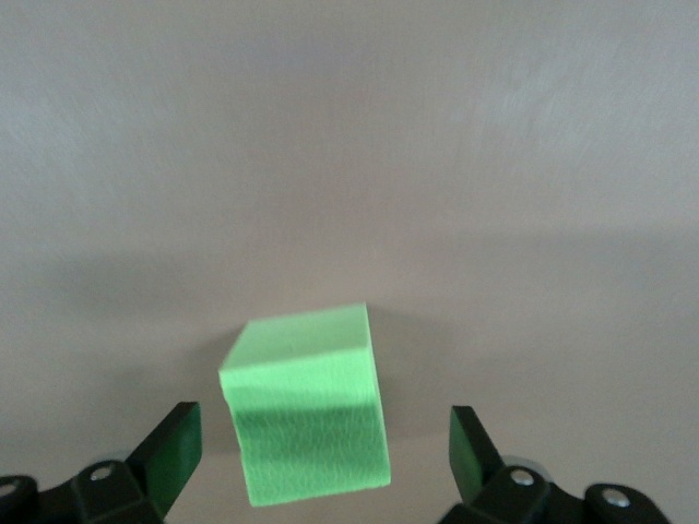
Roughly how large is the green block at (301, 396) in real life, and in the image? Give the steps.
Actual size ≈ 8.0 cm
Opposite edges: (289, 316), (316, 496)
Size in pixels = √((316 − 289)² + (496 − 316)²) = 182 px
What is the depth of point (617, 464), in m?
0.239
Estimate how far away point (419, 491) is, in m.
0.237
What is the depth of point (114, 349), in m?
0.214
